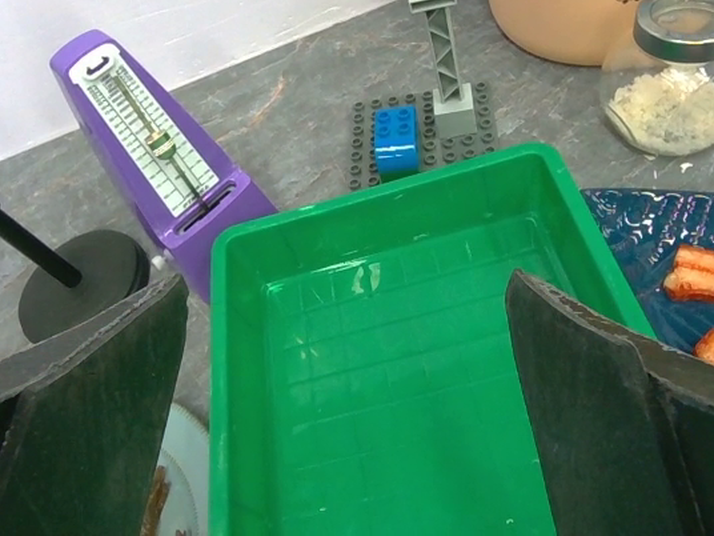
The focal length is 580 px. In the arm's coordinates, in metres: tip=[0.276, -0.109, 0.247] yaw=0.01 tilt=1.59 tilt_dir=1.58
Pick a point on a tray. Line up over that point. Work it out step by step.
Tray: at (372, 428)
Spot straight below the gripper: (454, 514)
Gap right in the image ≈ -0.045 m
Gap up in the image ≈ 0.051 m
Image right, in the arm's axes = (cos(yaw), sin(yaw)) = (cos(0.01), sin(0.01)) = (1.000, 0.010)
Image up, in the arm's axes = (-sin(yaw), cos(yaw)) = (-0.010, 1.000)
Move = gap right · image right + gap up · image up = -0.045 · (1.000, 0.010) + 0.051 · (-0.010, 1.000) = (-0.046, 0.051) m
Goal = tip + move = (0.276, -0.109) + (-0.046, 0.051) = (0.230, -0.058) m
Distance to move = √((-0.046)² + 0.051²) = 0.069 m
Already lined up (within 0.02 m)? 0.069 ≥ 0.02, so no
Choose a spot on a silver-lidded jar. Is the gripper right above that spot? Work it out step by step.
Silver-lidded jar: at (681, 68)
Spot straight below the gripper: (454, 514)
Gap right in the image ≈ 0.184 m
Gap up in the image ≈ 0.228 m
Image right, in the arm's axes = (cos(yaw), sin(yaw)) = (cos(0.01), sin(0.01)) = (1.000, 0.010)
Image up, in the arm's axes = (-sin(yaw), cos(yaw)) = (-0.010, 1.000)
Move = gap right · image right + gap up · image up = 0.184 · (1.000, 0.010) + 0.228 · (-0.010, 1.000) = (0.182, 0.230) m
Goal = tip + move = (0.276, -0.109) + (0.182, 0.230) = (0.458, 0.121) m
Distance to move = √(0.182² + 0.230²) = 0.293 m
Lined up (within 0.02 m)? 0.293 ≥ 0.02, so no
